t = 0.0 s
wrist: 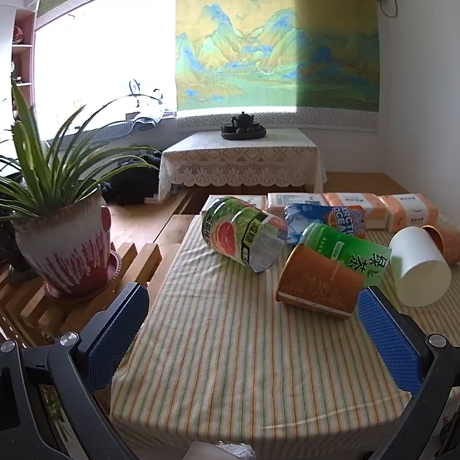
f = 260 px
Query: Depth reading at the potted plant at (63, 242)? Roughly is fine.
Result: 25 centimeters
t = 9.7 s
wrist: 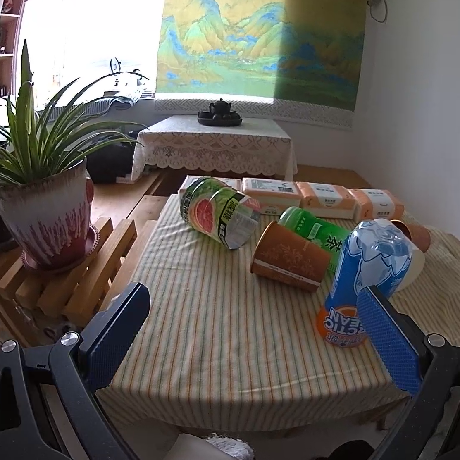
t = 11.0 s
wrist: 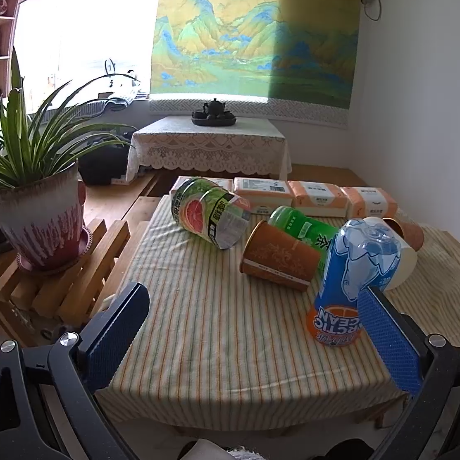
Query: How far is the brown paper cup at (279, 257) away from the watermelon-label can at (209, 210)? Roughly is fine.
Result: 12 centimeters
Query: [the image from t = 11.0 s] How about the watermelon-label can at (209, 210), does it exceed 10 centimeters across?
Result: no
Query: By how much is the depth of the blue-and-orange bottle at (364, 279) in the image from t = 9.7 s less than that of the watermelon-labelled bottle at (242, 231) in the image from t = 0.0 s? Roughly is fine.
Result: 13 centimeters
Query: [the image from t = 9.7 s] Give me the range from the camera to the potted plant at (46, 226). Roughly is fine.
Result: 24 centimeters
